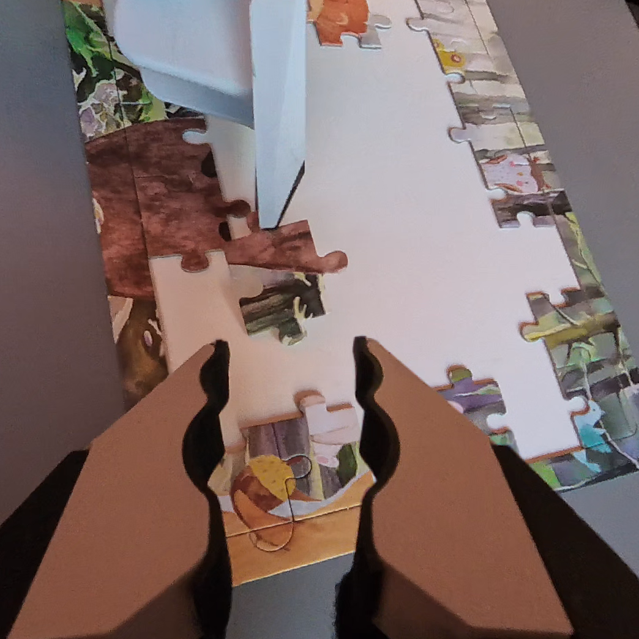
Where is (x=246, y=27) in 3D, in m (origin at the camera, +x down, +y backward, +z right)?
(-0.084, -0.161, -0.022)

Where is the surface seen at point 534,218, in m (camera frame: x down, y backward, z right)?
(-0.044, -0.244, 0.100)

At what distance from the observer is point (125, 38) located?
0.161m

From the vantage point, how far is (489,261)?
0.226 m

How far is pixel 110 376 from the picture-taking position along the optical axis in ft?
0.527

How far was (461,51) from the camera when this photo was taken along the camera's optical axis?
0.278 m

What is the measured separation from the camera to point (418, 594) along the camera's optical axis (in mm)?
63

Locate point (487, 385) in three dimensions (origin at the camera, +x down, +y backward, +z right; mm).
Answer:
(29, -199, 67)

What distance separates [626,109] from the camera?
29.8 centimetres

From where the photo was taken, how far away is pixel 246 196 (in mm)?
205

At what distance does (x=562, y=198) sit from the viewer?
25.6cm

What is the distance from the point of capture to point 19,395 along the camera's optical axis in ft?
0.494
